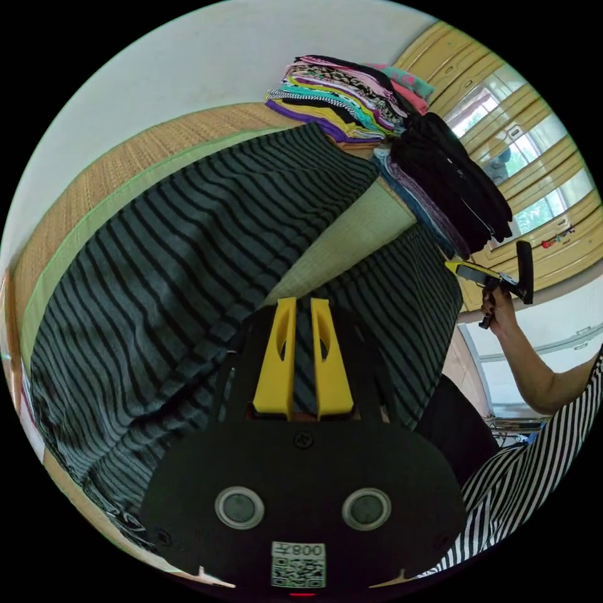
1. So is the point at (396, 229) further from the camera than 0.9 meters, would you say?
no
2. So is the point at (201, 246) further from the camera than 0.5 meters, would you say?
no
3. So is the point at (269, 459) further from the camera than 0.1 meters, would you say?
no
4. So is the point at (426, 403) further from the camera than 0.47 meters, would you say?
no
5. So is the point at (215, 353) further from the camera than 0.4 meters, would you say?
no
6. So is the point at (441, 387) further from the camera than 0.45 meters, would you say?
no
